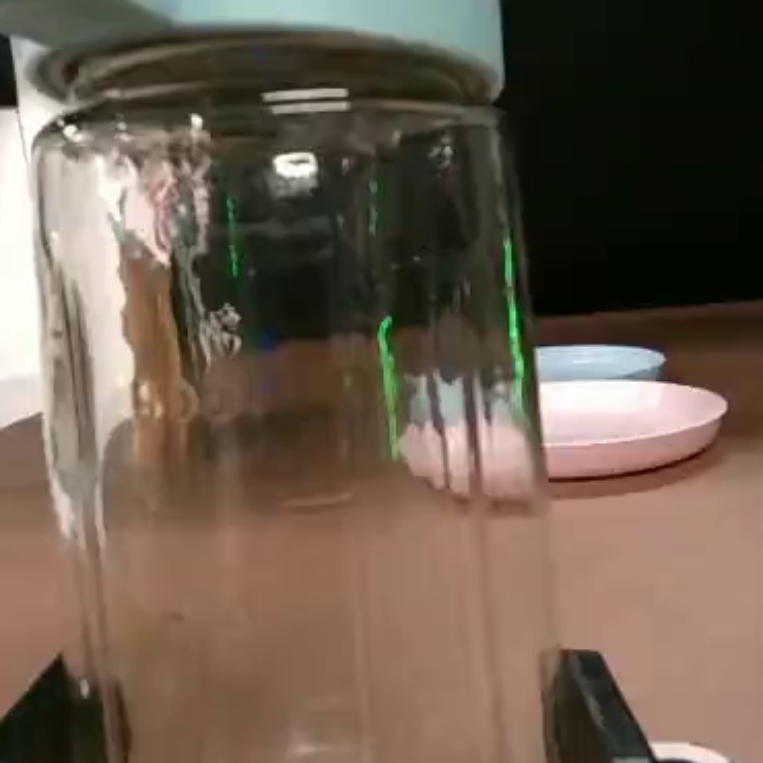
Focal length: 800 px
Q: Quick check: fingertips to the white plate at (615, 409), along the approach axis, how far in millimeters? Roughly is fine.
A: The along-axis distance from the fingertips to the white plate at (615, 409) works out to 375 mm.
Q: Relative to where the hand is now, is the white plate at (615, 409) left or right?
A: The white plate at (615, 409) lies to the gripper's right.
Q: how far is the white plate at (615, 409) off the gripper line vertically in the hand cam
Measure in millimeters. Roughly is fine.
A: Viewed through the wrist-mounted camera, the white plate at (615, 409) is displaced vertically from the gripper's boresight by 1 mm up.
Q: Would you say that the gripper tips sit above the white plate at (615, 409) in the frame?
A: No.
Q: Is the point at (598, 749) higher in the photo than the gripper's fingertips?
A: No.
